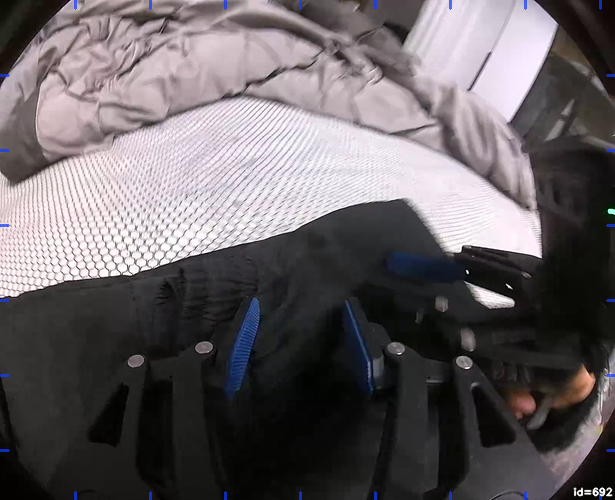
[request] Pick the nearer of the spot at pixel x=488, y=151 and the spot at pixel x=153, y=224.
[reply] spot at pixel x=153, y=224
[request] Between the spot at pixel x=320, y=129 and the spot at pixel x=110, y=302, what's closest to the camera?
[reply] spot at pixel x=110, y=302
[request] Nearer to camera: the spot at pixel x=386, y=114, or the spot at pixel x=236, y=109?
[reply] spot at pixel x=236, y=109
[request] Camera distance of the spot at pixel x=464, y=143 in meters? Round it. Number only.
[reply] 0.49
